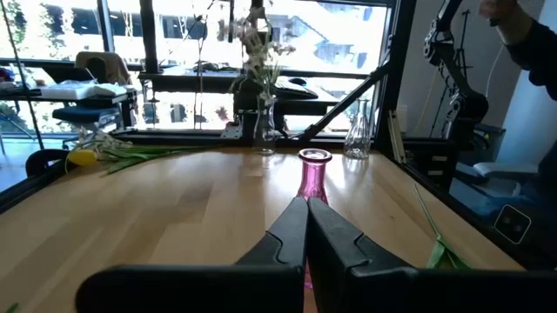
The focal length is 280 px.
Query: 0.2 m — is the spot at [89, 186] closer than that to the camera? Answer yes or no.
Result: no
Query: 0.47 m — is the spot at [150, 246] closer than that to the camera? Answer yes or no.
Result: yes
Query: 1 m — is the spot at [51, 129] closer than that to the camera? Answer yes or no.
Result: no
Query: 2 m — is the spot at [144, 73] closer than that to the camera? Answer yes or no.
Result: yes
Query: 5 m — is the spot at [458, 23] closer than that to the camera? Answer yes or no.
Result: yes
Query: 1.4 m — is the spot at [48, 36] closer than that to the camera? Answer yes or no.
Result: no
